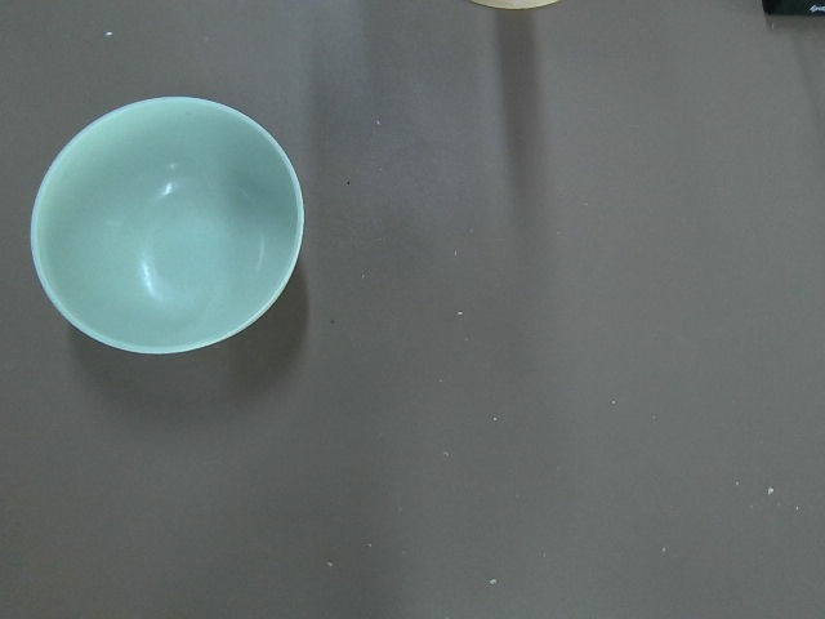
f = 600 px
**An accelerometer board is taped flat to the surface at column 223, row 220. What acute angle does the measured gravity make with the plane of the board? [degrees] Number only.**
81

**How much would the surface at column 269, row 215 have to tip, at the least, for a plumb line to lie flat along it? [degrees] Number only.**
33

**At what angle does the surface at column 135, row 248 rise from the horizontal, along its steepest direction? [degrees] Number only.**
30

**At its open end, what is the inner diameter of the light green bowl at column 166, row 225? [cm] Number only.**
12.8

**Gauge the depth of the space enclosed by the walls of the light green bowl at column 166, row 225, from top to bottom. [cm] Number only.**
5.3

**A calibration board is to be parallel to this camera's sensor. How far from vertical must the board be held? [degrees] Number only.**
78

